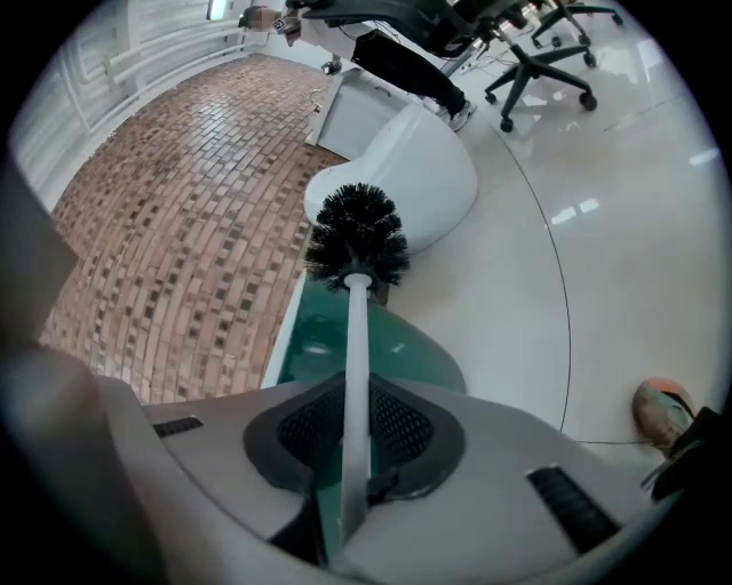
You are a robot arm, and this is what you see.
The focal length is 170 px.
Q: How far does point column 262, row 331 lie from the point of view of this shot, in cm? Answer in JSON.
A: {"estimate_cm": 69.2}
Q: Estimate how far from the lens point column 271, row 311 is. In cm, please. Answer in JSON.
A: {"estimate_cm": 73.0}
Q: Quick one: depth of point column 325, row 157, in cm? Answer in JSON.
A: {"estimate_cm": 105.7}
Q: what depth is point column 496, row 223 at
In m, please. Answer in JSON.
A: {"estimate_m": 0.520}
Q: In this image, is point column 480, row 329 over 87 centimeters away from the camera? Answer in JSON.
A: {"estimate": false}
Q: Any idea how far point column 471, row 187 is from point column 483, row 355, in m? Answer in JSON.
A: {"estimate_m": 0.632}
